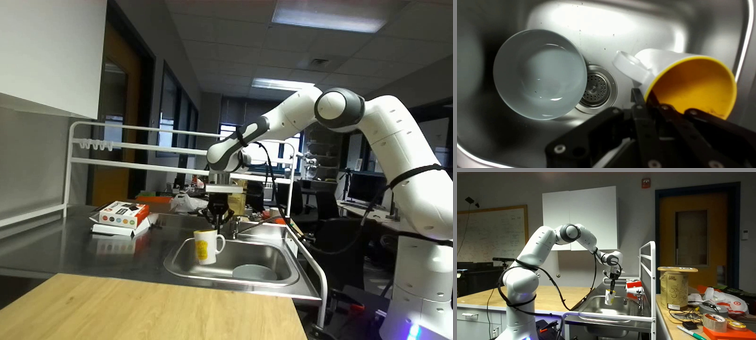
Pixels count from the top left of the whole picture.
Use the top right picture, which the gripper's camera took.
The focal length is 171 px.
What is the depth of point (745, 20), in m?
0.254
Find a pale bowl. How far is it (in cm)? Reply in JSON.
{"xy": [540, 74], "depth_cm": 39.5}
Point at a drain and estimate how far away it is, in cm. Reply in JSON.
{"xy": [597, 90], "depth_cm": 40.3}
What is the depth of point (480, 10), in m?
0.303
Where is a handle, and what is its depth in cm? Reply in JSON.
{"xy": [631, 66], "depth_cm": 16.9}
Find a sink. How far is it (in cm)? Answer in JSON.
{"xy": [601, 53], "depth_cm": 38.7}
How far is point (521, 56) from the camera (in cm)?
37.3
